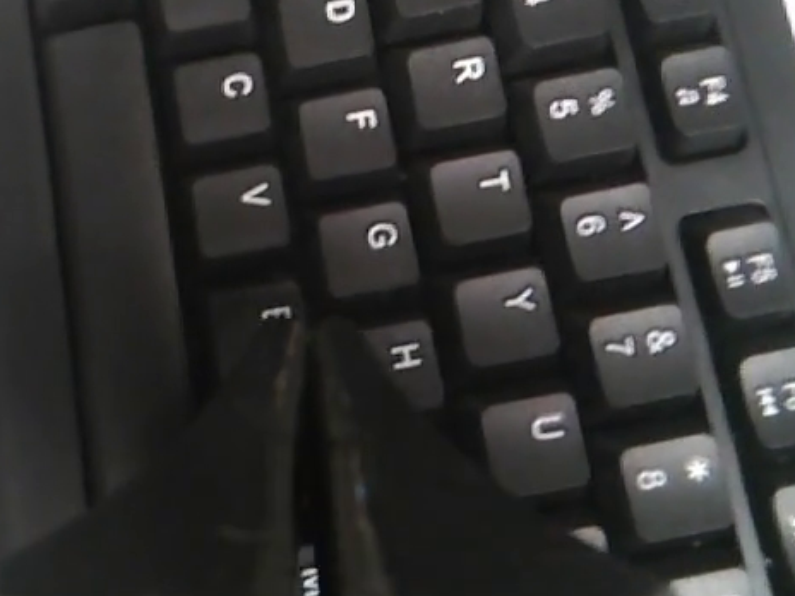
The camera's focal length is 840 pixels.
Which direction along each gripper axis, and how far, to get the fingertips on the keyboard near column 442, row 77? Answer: 2.2 centimeters right, 4.3 centimeters up and 3.3 centimeters forward in the hand's frame.
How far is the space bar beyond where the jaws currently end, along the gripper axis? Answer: Looks like 2.3 centimeters.
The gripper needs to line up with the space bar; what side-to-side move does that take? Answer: My estimate is 3.0 centimeters left.
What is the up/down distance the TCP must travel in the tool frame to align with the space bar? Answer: Estimate: 2.0 centimeters up.
